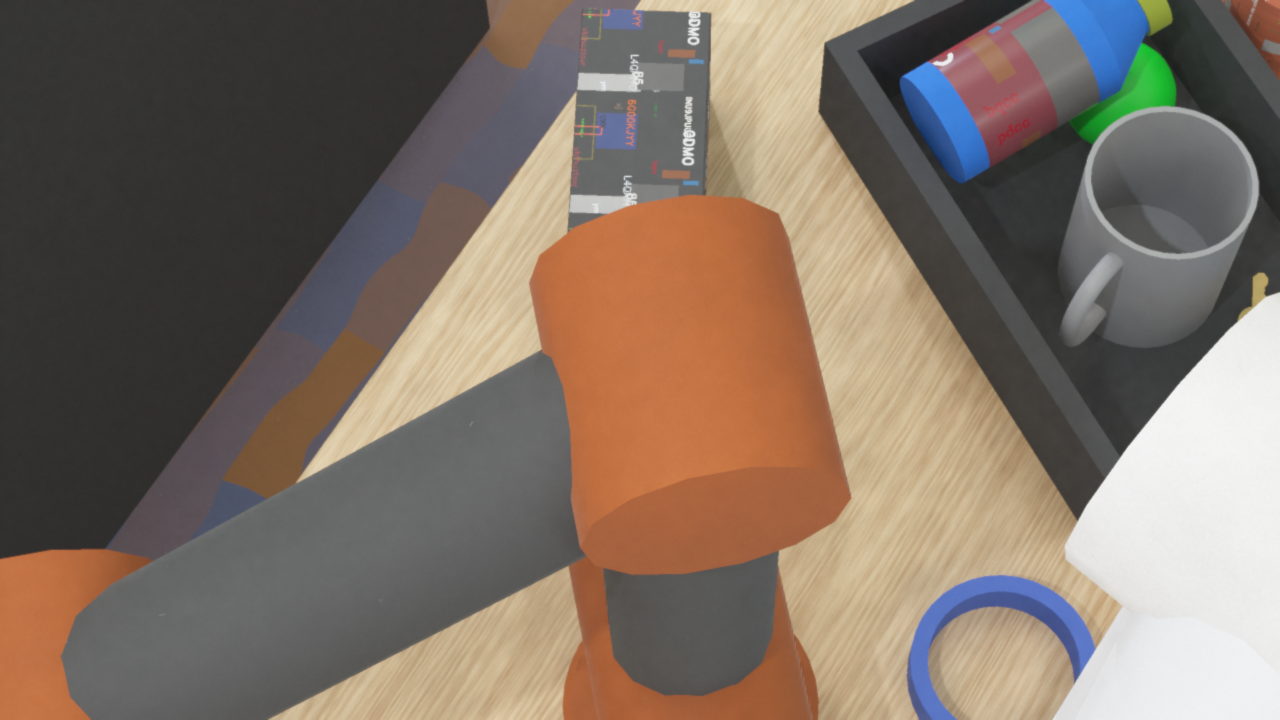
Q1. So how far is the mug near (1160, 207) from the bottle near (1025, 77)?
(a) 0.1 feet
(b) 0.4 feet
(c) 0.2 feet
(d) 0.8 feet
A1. b

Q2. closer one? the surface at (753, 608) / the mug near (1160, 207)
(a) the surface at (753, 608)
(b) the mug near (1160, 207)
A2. a

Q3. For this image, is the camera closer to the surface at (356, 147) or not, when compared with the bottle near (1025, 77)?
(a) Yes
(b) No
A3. b

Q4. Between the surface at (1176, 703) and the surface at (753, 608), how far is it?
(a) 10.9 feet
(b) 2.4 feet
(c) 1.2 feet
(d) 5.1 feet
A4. c

